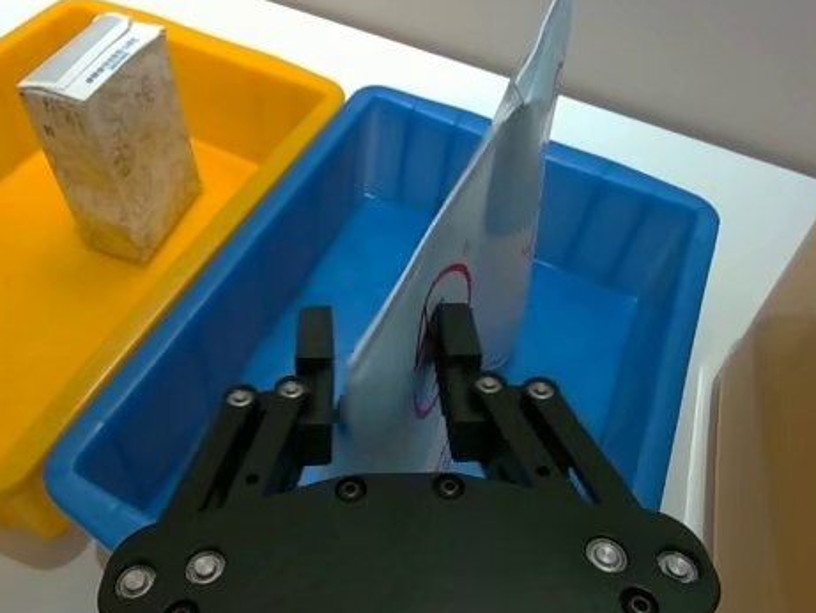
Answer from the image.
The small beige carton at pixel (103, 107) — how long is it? around 0.105 meters
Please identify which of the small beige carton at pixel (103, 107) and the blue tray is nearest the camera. the small beige carton
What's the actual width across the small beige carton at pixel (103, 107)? around 0.066 meters
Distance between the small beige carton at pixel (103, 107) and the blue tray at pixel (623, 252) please around 0.250 meters
